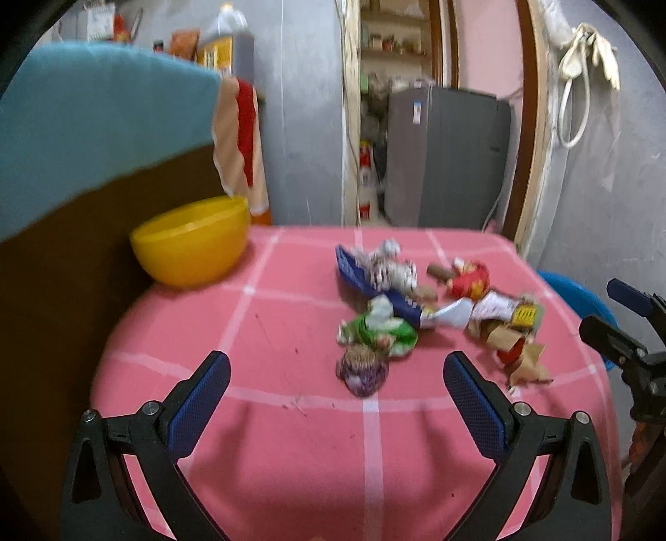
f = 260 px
Prompt: Work out how far the point at (425,189) is from the camera's viewpoint.
Response: 1051 mm.

Prompt: please estimate depth for the point at (282,279)
Response: 249 mm.

Prompt: The point at (279,335) from the point at (483,363), distance?
Response: 159 mm.

Prompt: Depth ordering question: the point at (317,291) in front of the point at (483,363) relative to the camera? Answer yes or no.
Response: No.

Prompt: The point at (230,269) — depth?
Response: 254 mm.

Prompt: how far away is the point at (282,279) from the point at (230,269)
Response: 59 mm.

Prompt: Does the point at (279,335) fall at a range of less than 81 mm from the camera? Answer yes or no.
Response: No.

Prompt: Depth reading at the point at (175,274)?
Response: 203 mm.

